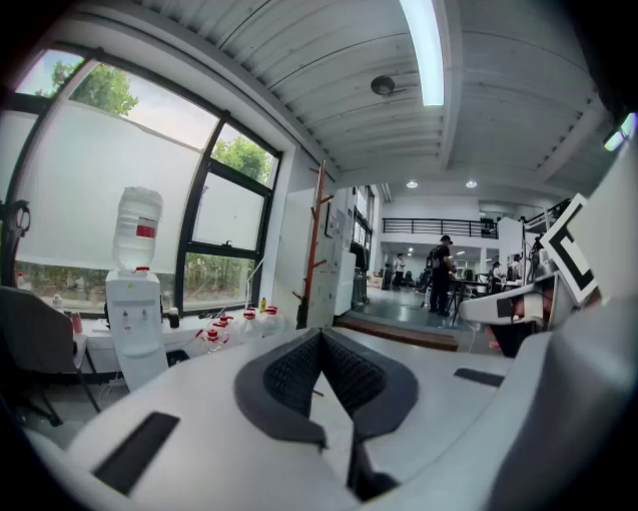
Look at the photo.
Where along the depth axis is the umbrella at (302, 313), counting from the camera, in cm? approximately 81.5 cm
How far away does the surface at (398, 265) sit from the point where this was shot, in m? approximately 6.037 m
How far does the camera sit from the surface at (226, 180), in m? approximately 1.385 m
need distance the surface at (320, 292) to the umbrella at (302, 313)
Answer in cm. approximately 99.4 cm
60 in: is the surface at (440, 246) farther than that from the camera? yes
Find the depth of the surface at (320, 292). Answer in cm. approximately 179.6 cm
